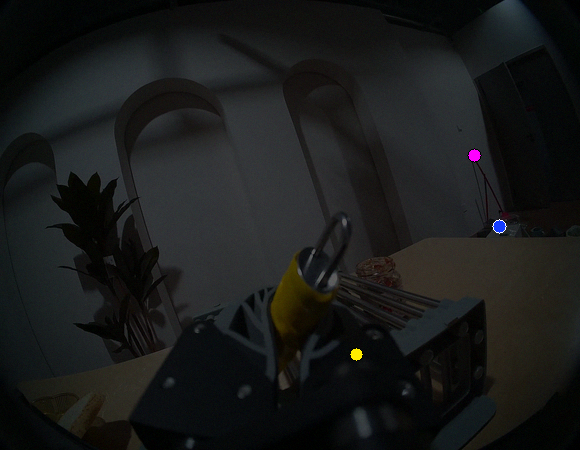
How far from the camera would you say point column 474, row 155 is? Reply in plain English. I'd say 2.59 m.
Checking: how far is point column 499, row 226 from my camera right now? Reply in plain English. Looks like 1.48 m.
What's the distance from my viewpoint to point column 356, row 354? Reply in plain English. 0.07 m, roughly.
